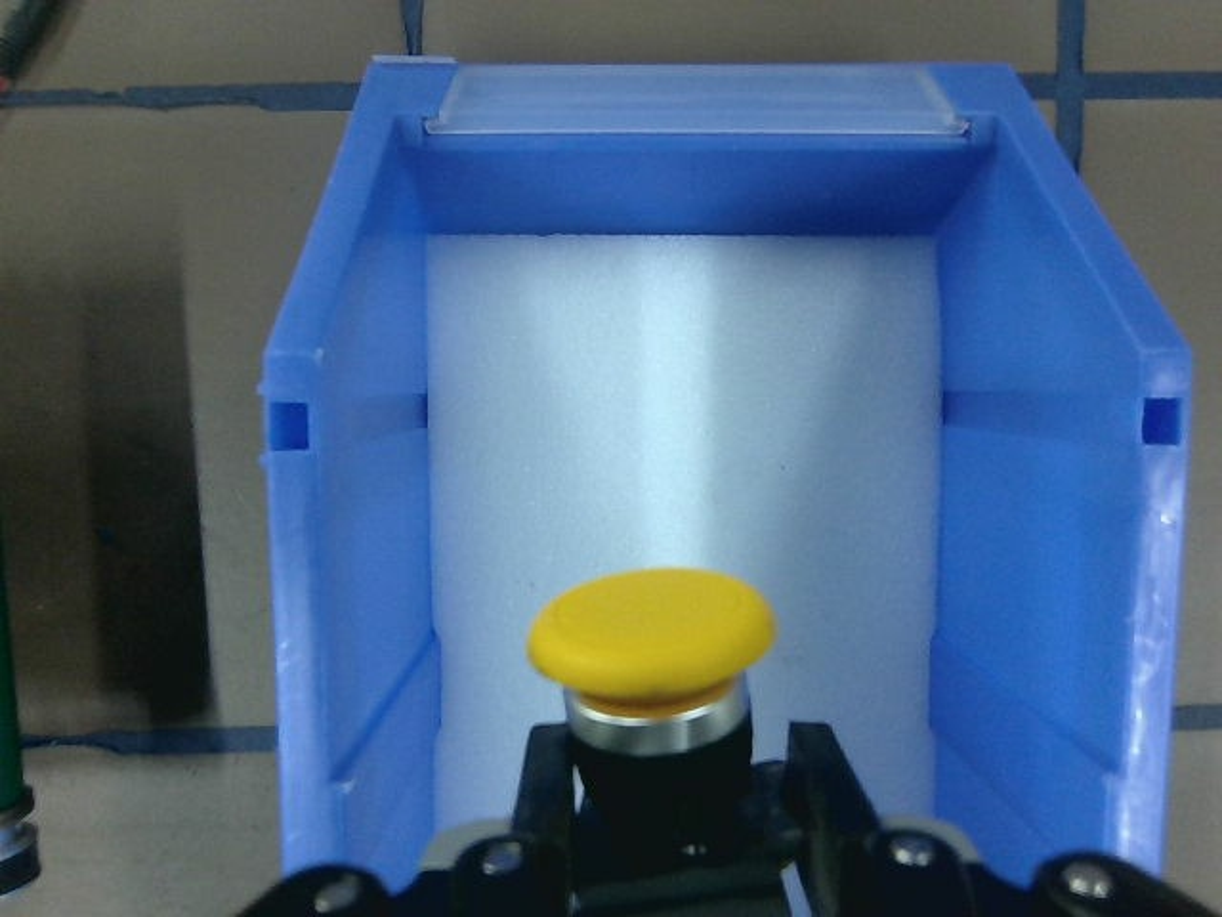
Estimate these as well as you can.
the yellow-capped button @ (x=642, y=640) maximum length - 4.2 centimetres
